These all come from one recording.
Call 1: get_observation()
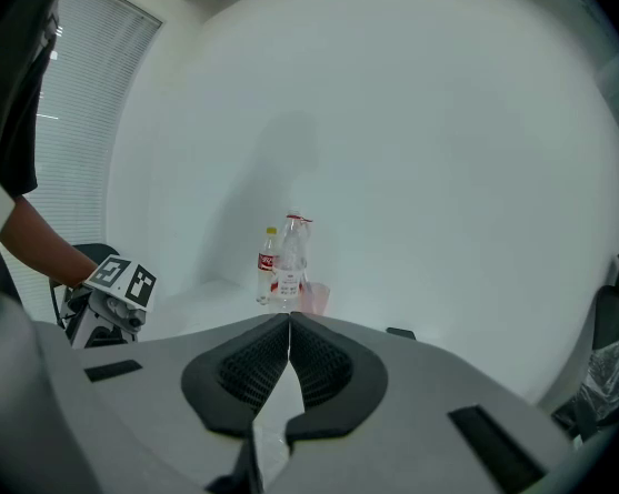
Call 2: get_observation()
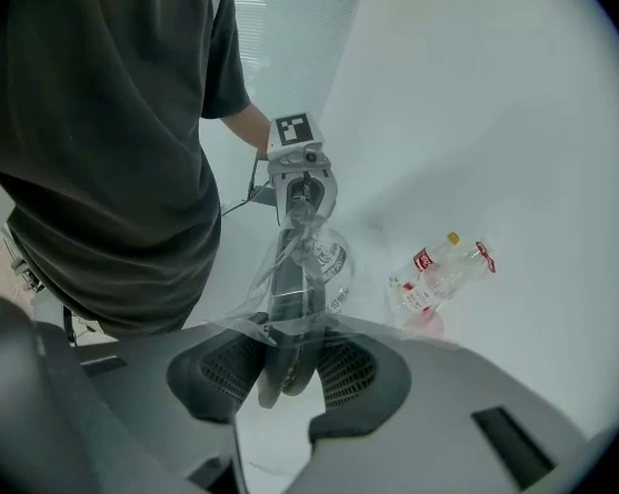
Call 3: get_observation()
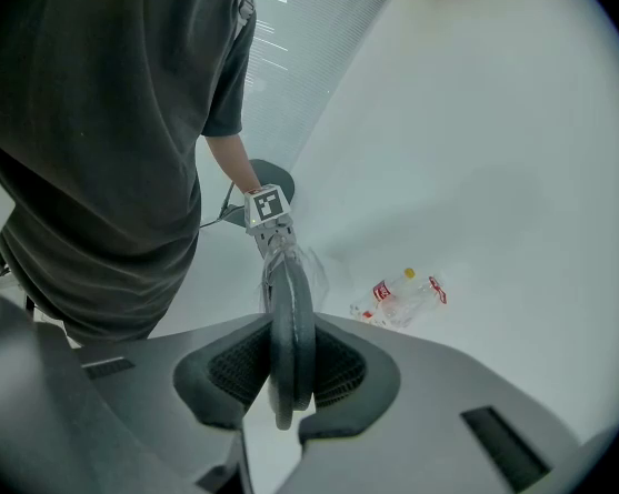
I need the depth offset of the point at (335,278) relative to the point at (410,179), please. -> 145 millimetres
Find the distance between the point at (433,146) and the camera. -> 438 millimetres
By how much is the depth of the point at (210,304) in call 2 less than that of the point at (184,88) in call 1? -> 210 millimetres
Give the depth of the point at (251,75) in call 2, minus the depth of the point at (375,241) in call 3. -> 123 millimetres
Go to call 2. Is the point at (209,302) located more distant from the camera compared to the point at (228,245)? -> no
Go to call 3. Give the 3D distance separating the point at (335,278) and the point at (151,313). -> 577 millimetres
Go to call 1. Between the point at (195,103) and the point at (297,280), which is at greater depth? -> the point at (195,103)
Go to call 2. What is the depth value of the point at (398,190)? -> 570 millimetres
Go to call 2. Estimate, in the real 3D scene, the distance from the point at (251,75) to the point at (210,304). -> 1291 millimetres
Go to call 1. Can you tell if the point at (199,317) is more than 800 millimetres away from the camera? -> no
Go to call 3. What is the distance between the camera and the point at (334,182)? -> 892 millimetres
